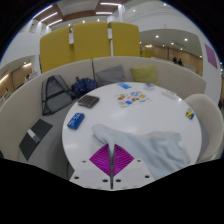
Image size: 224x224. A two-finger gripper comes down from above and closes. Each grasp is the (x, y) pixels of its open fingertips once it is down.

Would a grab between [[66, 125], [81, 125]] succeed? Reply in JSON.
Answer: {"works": true}

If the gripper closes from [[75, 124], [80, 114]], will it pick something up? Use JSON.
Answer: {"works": false, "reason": "finger_hits_object"}

